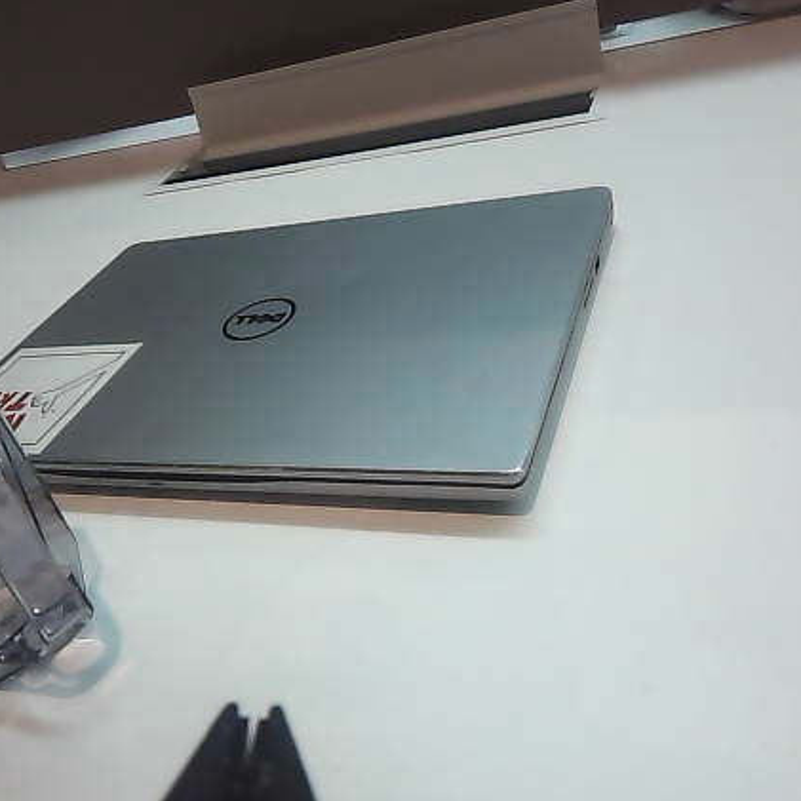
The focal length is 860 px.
Camera view: the laptop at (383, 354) left or right of the gripper?
=> Right
In gripper-forward terms, how far away is the laptop from the tips? Report lengths in cm. No need to be exact. Don't use digits.
=> Twenty-seven centimetres
